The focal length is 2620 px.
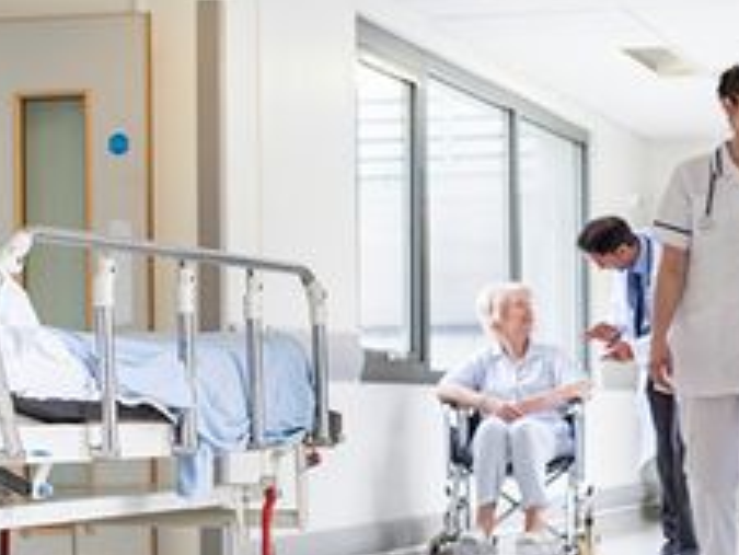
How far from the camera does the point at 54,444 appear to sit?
4.22 meters

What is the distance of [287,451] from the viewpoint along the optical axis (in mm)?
5493

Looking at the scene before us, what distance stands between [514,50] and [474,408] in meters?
3.27

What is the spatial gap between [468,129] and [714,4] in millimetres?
2205

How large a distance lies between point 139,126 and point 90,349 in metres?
4.74

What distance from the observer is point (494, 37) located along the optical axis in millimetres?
12459

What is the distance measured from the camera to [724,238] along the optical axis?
7.03 metres

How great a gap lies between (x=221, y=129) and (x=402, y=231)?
295 centimetres

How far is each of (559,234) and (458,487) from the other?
5.72 meters

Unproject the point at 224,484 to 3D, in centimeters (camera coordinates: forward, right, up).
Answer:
(523, -29, -41)

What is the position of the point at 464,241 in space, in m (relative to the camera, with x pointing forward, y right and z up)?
(13.39, 0.48, 0.18)

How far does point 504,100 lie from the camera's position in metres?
13.7

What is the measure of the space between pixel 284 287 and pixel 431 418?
2436mm

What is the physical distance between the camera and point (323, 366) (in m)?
5.57

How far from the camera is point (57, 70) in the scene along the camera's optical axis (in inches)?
364

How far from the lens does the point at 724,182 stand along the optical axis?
7.10m

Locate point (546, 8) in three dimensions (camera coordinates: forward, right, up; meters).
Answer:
(11.59, 0.78, 1.18)

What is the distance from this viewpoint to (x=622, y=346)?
10.7 m
